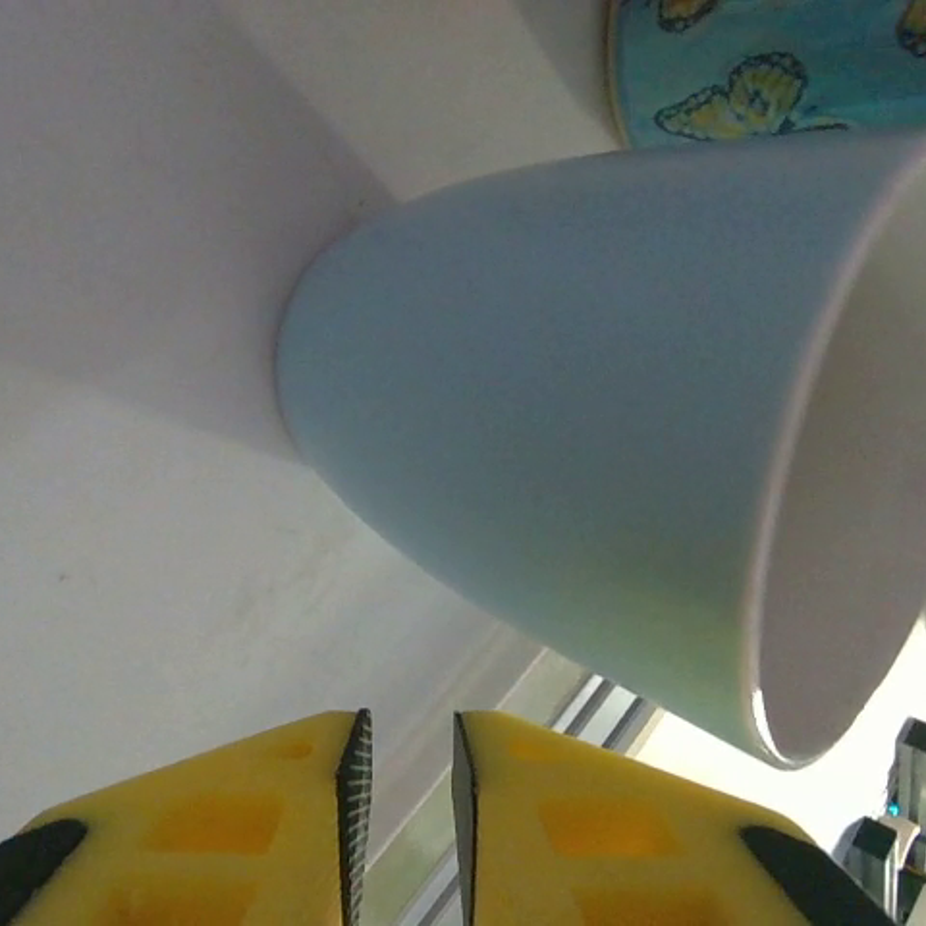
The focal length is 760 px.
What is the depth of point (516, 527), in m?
0.095
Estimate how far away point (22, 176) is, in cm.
11.4
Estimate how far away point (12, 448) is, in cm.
12.3
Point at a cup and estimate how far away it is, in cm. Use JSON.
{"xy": [595, 386], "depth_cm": 8.1}
